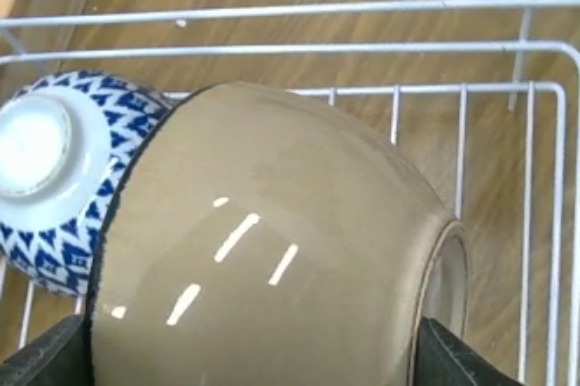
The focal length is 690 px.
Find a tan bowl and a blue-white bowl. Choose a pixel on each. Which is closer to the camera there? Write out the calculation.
Tan bowl: pixel (278, 252), depth ≈ 13.1 cm
Blue-white bowl: pixel (58, 147), depth ≈ 29.6 cm
Comparison: 13.1 < 29.6
Answer: tan bowl
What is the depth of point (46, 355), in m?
0.116
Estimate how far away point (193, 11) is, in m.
0.350
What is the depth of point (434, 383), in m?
0.116
